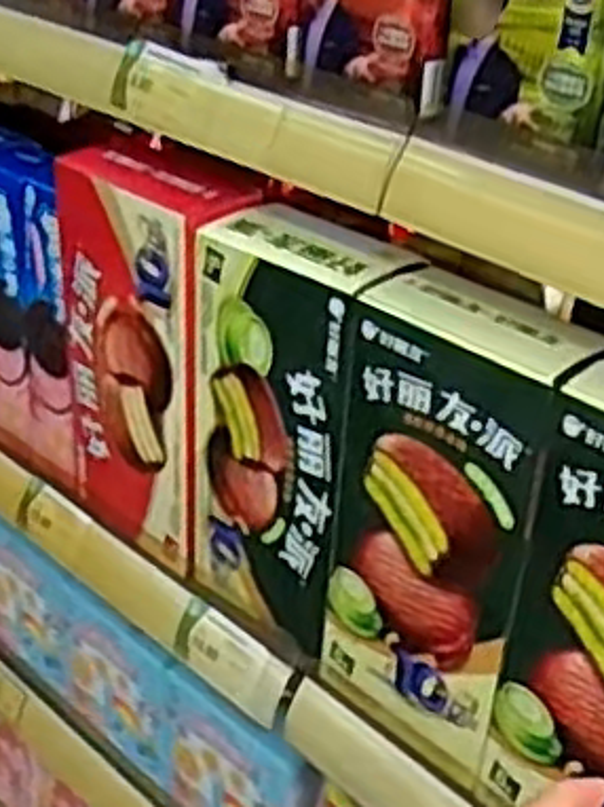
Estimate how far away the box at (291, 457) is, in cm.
66.0
